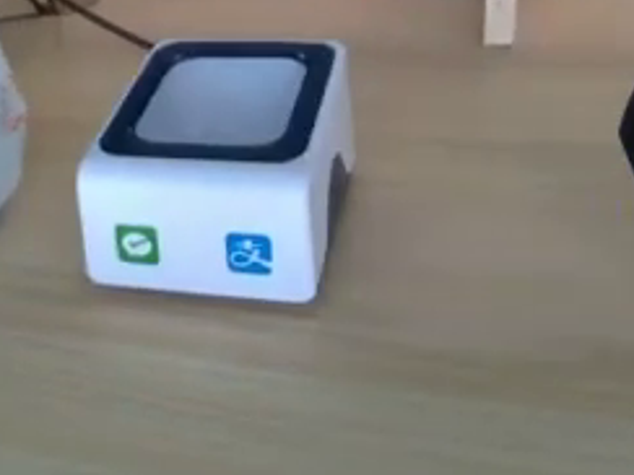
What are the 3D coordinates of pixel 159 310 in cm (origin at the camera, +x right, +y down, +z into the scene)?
(-6.6, 3.0, 35.7)

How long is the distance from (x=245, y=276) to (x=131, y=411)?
0.07 meters

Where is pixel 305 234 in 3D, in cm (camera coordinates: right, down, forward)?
(-0.5, -0.1, 33.0)

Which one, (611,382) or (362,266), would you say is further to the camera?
(362,266)

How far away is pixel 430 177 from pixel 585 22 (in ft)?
0.71

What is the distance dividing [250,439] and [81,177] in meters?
0.12

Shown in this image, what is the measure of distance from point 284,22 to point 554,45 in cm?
18.9

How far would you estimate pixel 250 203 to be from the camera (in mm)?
327

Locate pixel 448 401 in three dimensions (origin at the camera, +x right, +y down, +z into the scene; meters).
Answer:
(0.045, 0.056, 0.309)

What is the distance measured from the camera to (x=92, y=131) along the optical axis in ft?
1.60

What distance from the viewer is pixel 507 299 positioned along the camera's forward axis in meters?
0.35

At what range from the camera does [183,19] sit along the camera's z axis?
63.0 centimetres

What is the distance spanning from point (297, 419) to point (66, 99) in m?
0.31

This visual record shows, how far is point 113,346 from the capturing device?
0.34m

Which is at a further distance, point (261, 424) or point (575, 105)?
point (575, 105)

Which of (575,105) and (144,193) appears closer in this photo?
(144,193)

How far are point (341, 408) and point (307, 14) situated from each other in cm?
38.3

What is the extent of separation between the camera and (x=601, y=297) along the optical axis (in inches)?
13.77

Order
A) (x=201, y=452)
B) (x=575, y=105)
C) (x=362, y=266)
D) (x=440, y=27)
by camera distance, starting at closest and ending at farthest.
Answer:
(x=201, y=452), (x=362, y=266), (x=575, y=105), (x=440, y=27)

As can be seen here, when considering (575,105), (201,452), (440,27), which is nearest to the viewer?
(201,452)

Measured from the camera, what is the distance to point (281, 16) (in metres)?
0.62

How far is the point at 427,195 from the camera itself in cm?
41.5

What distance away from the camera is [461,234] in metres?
0.39
